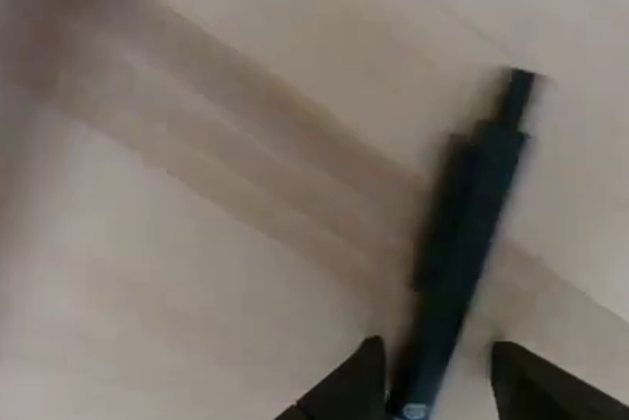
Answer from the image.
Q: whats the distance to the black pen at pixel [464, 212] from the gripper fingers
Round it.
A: Approximately 0.03m.
